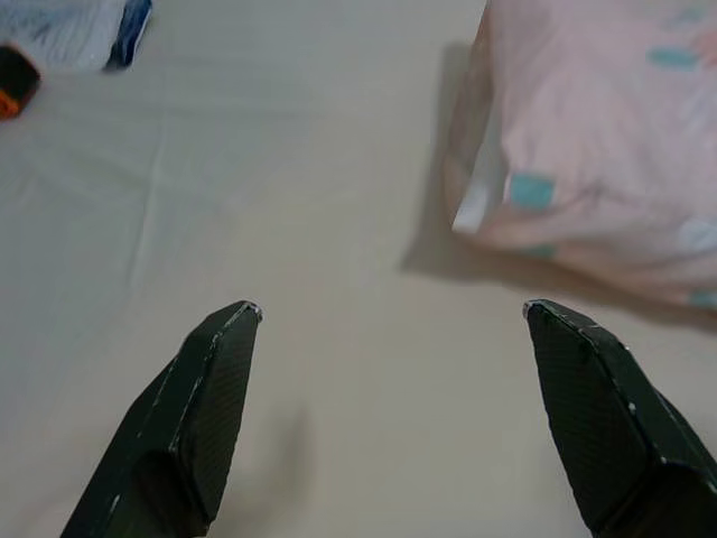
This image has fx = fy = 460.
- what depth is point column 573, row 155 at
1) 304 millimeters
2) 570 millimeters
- 1
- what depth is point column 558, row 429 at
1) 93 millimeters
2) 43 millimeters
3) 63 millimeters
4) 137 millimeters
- 1
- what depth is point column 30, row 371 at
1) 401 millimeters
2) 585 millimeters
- 1
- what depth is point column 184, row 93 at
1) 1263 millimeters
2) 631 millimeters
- 2
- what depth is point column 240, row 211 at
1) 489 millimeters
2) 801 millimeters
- 1
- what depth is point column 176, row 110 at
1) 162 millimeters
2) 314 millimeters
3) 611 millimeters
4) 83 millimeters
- 3
